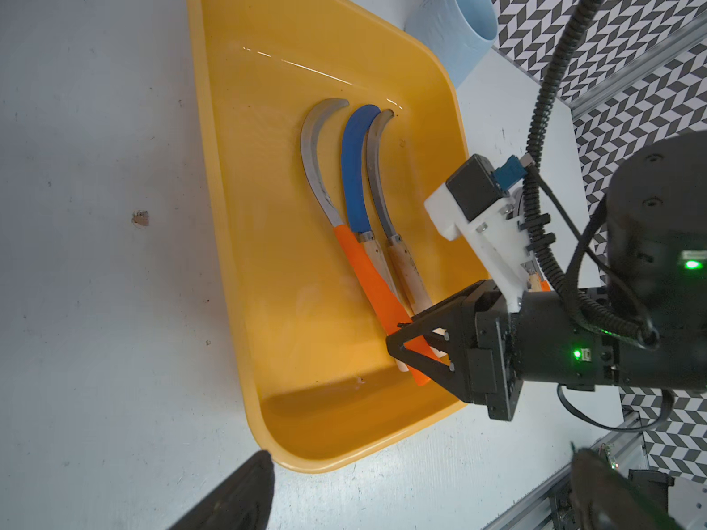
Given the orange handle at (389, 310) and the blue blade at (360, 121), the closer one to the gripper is the orange handle.
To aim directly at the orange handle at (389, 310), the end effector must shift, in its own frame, down.
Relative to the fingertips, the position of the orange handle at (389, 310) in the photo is higher.
